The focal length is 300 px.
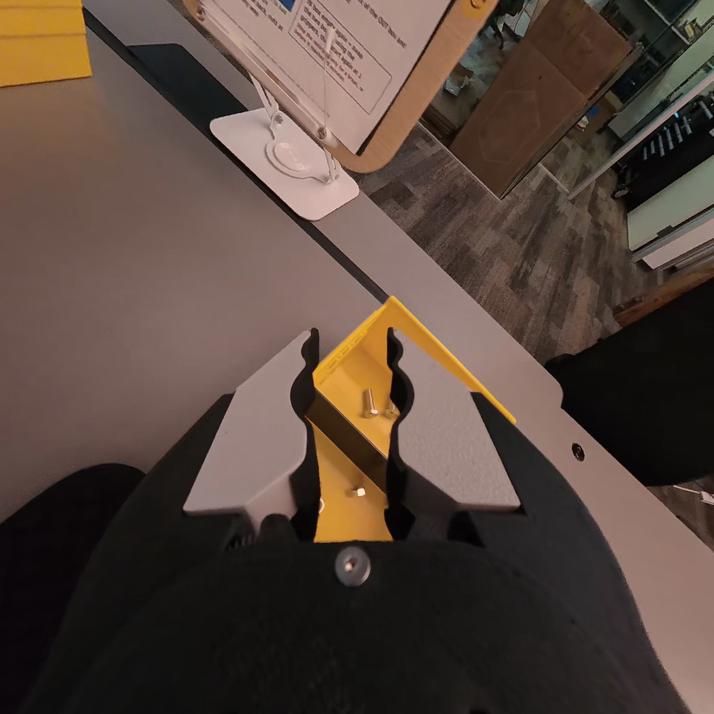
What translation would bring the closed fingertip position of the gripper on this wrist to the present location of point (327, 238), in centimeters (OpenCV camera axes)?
(-4.7, -18.1, 33.6)

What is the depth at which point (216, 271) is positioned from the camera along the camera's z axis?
15.16 inches

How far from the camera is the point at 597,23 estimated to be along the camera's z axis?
1.63m

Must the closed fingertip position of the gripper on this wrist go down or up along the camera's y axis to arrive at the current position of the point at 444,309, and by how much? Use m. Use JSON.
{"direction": "up", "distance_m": 0.073}

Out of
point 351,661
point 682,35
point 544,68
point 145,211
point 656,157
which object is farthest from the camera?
point 682,35

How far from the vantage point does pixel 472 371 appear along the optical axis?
511 mm

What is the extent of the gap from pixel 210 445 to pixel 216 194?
1.534ft

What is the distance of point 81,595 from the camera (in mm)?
50

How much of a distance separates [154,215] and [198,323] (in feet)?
0.52

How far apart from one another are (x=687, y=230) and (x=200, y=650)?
4.36 metres

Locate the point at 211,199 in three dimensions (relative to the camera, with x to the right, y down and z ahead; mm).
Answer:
(-206, -222, 424)

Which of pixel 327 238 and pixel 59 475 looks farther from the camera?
pixel 327 238

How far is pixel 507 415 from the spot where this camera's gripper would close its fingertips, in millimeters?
292

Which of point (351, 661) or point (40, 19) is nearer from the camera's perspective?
point (351, 661)

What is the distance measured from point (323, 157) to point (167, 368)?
46.9cm

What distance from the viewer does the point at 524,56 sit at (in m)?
1.85

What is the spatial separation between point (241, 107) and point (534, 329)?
1931mm

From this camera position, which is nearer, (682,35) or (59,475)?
(59,475)

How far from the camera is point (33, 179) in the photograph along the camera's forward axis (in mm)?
336

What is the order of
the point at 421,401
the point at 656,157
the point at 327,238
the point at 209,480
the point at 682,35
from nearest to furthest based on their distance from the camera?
the point at 209,480
the point at 421,401
the point at 327,238
the point at 656,157
the point at 682,35

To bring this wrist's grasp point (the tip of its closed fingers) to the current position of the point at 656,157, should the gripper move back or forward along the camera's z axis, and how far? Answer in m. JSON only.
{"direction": "forward", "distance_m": 3.359}

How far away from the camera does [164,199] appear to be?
0.39m

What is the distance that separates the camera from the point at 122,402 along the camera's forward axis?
0.29 meters

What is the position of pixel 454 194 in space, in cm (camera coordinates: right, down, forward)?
(70.8, -118.0, 217.3)

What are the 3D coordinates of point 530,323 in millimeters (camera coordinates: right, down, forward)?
(1113, -216, 1918)

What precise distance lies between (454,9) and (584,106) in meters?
2.42

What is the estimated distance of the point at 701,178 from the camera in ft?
9.88
